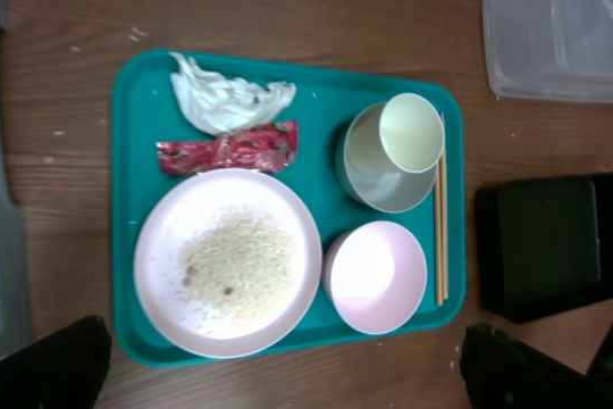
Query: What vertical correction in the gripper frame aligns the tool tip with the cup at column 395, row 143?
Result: 3.0 centimeters down
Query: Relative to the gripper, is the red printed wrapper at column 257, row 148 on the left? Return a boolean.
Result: True
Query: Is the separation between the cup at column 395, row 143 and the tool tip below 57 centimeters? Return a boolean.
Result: True
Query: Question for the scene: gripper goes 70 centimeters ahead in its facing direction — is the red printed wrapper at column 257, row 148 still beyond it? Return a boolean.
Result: False
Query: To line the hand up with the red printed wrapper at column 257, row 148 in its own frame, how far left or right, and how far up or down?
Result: 3.0 centimeters to the left / 3.9 centimeters down
